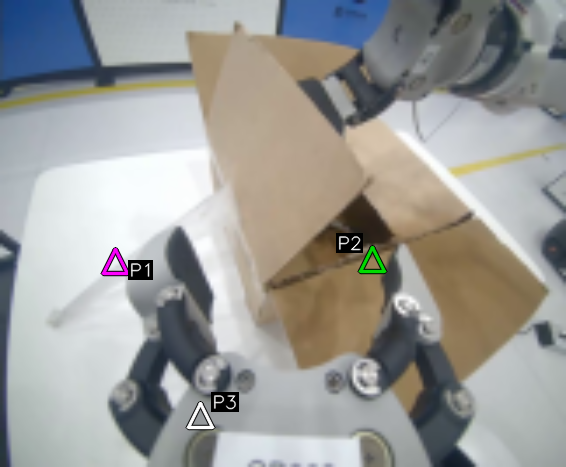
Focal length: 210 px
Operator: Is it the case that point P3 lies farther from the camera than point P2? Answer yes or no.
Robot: No
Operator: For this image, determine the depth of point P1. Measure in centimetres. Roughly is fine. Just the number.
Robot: 32
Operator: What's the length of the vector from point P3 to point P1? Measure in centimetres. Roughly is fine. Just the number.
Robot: 36
